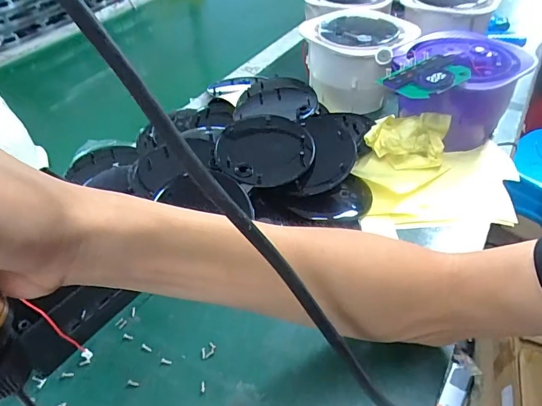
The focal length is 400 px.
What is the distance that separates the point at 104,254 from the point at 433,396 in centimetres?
26.0

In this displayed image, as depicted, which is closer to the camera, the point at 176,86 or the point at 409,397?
the point at 409,397

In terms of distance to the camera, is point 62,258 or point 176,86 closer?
point 62,258

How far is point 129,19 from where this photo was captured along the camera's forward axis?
0.901 meters

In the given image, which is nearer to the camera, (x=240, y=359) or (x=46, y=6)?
(x=240, y=359)

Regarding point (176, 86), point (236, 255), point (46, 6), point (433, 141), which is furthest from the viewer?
point (176, 86)

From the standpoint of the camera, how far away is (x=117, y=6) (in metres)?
0.863

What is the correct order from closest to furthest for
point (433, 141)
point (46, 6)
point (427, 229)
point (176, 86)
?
point (427, 229), point (433, 141), point (46, 6), point (176, 86)

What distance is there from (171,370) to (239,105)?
12.76 inches

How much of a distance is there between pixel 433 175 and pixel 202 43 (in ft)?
2.857

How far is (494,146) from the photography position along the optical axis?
0.511 meters

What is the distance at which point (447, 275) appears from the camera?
0.257 meters

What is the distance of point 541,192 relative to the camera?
2.990ft

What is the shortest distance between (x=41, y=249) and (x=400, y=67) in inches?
16.54

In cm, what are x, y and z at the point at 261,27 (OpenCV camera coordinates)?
(-2.6, -48.0, 109.8)

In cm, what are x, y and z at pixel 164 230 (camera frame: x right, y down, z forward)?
(-4.7, 1.2, 17.8)

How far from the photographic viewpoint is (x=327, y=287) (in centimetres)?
23.1

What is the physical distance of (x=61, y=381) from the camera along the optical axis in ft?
1.012

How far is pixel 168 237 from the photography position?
0.181 m

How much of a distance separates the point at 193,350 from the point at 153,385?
1.49 inches

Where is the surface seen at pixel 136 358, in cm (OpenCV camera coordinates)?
(-10.7, 12.4, 32.1)

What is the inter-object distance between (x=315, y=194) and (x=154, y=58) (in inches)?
34.69

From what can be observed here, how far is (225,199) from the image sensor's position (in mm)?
170
